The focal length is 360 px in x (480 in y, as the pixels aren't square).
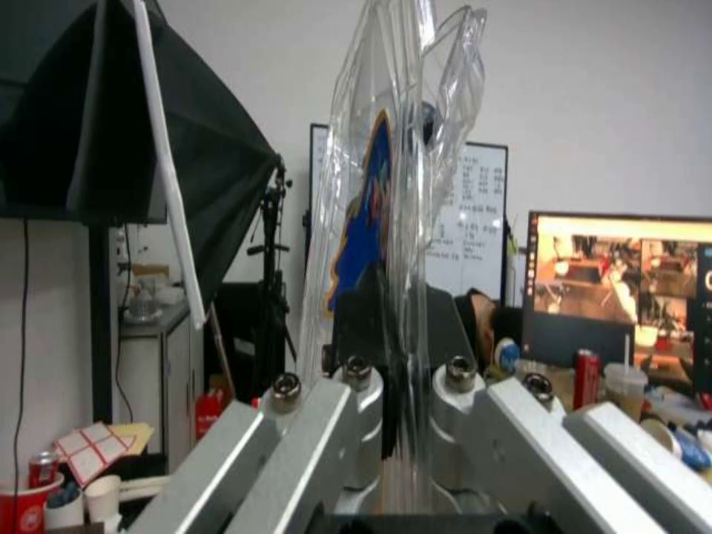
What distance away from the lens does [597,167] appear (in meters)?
2.771

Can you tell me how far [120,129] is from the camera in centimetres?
100.0

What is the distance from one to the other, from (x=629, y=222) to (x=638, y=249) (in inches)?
2.46

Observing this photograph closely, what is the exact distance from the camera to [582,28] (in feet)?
8.786

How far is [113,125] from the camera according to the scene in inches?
38.14

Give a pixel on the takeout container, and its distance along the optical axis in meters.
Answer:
(397,223), 0.129 meters

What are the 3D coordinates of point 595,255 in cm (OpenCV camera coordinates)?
(71.3, -2.5, 107.5)

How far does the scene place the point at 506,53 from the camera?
261.6cm

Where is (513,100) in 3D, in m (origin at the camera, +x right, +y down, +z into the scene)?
(1.150, -0.920, 2.648)

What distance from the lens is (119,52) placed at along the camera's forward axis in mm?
950

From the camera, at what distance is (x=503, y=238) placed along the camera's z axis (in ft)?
8.814

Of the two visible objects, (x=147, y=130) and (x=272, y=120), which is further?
(x=272, y=120)

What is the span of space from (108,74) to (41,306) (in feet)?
1.555

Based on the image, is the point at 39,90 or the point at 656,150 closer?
the point at 39,90

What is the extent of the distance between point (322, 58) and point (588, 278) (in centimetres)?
202.2

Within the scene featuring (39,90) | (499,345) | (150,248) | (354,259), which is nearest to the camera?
(354,259)

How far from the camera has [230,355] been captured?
2.499 meters

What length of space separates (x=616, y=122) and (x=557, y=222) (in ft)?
7.412
